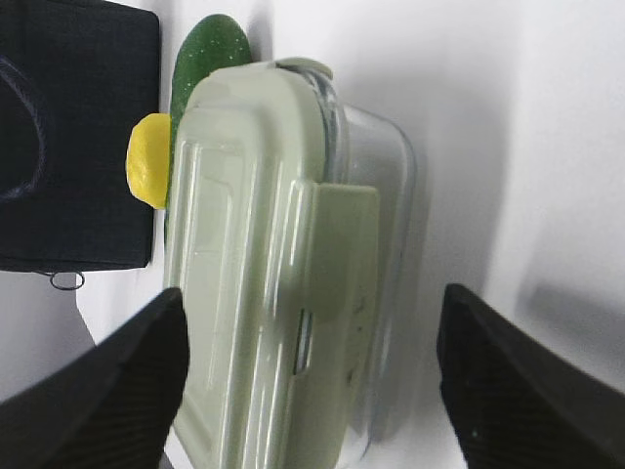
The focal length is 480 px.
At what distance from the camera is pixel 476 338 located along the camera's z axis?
0.097 metres

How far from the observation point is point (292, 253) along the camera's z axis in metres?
0.121

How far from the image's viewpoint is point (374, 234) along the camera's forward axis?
129 mm

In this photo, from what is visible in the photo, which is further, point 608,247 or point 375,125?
point 375,125

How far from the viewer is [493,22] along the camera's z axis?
13.4cm

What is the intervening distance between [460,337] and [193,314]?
9.9 centimetres

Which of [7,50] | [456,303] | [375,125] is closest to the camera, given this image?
[456,303]

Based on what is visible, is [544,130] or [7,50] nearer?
[544,130]

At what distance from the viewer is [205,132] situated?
0.531ft

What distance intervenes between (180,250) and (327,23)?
0.368 ft

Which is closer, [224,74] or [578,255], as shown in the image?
[578,255]

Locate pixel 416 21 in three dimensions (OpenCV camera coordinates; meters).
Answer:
(0.034, -0.065, 0.160)

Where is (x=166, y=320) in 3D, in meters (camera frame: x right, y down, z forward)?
(-0.032, 0.022, 0.103)

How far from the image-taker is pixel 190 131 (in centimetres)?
17.4

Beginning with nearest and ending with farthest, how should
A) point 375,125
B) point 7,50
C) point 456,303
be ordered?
1. point 456,303
2. point 375,125
3. point 7,50

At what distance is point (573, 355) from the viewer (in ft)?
0.376

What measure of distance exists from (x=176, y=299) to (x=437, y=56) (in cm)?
10.7

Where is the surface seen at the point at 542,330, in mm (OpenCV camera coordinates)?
(57, 29, 121)

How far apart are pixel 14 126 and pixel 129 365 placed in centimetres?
34.6

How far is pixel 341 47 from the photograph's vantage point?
0.640 feet

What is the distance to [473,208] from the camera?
0.457ft

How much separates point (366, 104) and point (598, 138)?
8.7 cm

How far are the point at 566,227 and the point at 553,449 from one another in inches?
2.47
